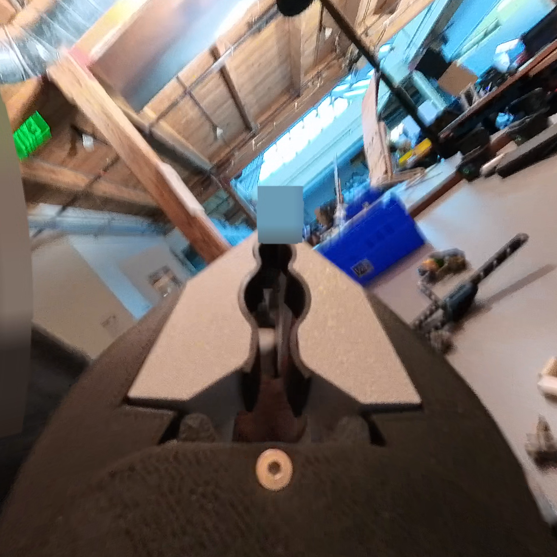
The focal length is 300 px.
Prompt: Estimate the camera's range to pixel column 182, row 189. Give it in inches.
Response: 85.3in from the camera.

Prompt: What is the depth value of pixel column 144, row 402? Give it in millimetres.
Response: Approximately 66mm.

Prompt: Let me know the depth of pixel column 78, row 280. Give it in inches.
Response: 160.7in from the camera.

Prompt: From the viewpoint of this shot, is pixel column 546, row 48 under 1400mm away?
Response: Nope

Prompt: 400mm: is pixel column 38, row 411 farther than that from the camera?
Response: Nope

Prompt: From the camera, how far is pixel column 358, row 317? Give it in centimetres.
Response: Maybe 8.6cm.

